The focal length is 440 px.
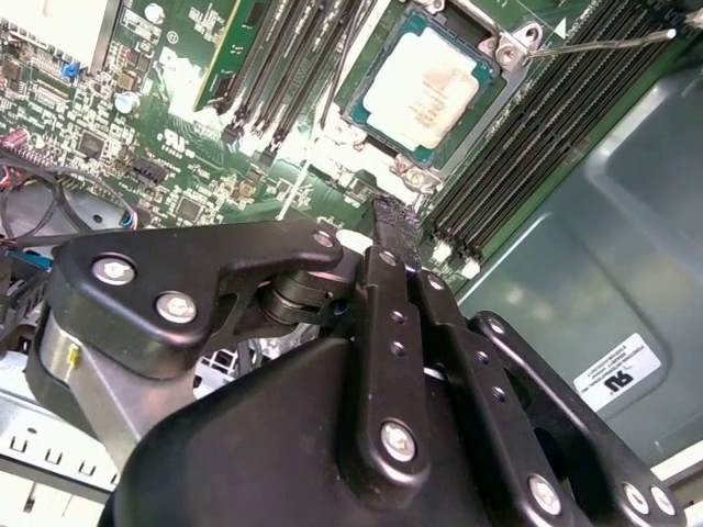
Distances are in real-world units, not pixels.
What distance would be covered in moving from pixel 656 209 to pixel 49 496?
61.0cm

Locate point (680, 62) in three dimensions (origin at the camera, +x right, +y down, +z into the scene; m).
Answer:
(0.150, -0.090, 0.195)

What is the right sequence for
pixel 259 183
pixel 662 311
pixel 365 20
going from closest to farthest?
pixel 662 311, pixel 365 20, pixel 259 183

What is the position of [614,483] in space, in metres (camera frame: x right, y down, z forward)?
(0.049, 0.041, 0.080)

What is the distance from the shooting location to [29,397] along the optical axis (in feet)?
0.72

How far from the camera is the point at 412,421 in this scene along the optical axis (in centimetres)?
6.7

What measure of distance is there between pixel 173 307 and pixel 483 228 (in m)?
0.20

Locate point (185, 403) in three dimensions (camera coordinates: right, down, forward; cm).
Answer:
(-2.6, 2.3, 6.9)

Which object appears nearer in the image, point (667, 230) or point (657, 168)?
point (667, 230)

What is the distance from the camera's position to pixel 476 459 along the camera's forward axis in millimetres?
74

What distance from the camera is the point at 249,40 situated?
190mm

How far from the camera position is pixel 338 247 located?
118 millimetres

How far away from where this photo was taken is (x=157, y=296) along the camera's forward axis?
7.0 centimetres

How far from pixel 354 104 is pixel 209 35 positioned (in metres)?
0.07

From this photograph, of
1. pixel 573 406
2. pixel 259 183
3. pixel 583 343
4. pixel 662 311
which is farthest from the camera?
pixel 259 183

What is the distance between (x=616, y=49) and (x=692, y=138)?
5.2 cm

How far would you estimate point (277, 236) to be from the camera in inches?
4.16

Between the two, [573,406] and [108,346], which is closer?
[108,346]

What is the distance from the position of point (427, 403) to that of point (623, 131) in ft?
0.64

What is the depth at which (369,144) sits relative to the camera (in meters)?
0.22

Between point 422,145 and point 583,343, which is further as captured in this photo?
point 422,145

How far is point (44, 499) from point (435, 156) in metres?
0.56

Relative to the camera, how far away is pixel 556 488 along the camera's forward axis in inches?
2.67
